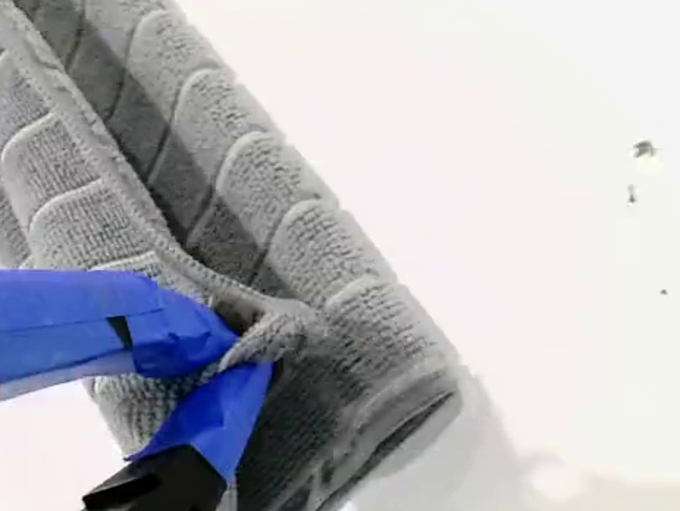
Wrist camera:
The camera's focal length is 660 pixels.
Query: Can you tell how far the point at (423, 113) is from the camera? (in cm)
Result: 14.3 cm.
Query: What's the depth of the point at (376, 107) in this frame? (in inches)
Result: 5.9 in.
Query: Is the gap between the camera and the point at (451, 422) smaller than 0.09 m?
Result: No.
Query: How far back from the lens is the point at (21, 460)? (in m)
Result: 0.230 m.
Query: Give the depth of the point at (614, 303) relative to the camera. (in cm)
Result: 12.6 cm.
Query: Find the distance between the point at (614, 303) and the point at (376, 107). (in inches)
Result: 2.5 in.
